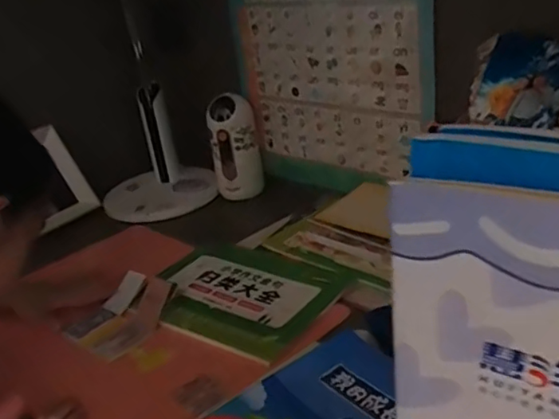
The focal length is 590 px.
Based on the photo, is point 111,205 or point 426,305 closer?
point 426,305

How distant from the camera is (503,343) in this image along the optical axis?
0.532 feet

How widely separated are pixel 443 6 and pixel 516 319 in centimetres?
68.0

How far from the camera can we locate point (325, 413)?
0.486 metres

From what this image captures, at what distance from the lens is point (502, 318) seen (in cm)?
16.0

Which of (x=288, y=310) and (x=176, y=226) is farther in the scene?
(x=176, y=226)

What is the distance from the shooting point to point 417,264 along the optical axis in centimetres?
17.1

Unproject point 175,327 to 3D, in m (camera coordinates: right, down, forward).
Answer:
(-0.122, 0.139, 0.688)

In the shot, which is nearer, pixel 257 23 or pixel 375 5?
pixel 375 5

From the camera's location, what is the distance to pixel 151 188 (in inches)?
43.20

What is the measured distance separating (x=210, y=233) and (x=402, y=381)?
2.732 ft

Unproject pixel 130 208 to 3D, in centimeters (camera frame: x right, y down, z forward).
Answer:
(-27.4, -0.2, 108.1)

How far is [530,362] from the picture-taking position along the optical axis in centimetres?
15.9

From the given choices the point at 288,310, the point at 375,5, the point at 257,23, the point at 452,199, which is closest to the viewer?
the point at 452,199

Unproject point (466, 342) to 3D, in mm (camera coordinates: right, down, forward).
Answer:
(54, 39, 169)

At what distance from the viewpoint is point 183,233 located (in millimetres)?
993

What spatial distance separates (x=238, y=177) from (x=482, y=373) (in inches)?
34.66

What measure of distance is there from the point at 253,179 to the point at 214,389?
1.667 ft

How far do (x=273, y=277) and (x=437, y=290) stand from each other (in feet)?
1.987

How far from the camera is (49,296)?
2.576 ft

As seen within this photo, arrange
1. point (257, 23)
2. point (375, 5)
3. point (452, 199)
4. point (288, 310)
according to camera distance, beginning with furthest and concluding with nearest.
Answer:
point (257, 23) → point (375, 5) → point (288, 310) → point (452, 199)

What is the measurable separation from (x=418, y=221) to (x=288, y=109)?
835 millimetres

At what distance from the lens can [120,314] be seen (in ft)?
2.442
